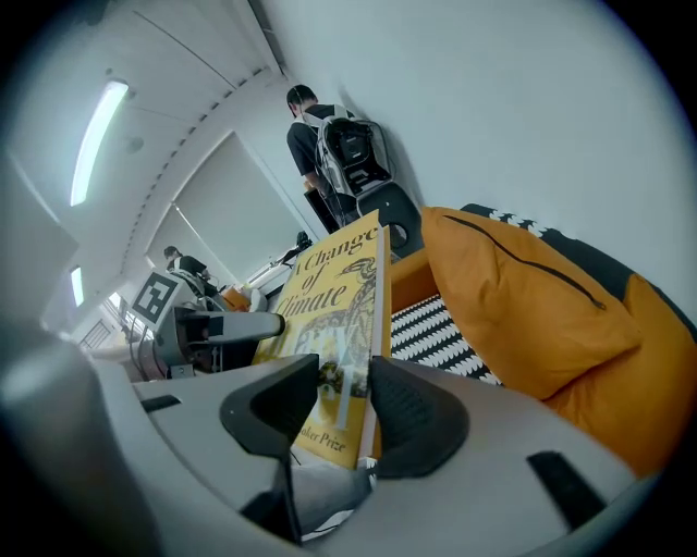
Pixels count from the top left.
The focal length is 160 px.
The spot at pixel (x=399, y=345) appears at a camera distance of 0.517 m.
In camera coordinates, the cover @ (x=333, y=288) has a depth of 0.136 m.
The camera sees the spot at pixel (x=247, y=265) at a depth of 2.609 m.
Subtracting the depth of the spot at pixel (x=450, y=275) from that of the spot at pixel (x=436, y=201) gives 0.337 m.
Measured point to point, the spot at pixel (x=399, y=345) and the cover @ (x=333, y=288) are 0.477 m apart.
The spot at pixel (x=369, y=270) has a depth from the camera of 0.129 m.
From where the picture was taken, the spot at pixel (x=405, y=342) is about 0.514 m away.
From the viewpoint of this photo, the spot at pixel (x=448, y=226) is 0.348 m away.
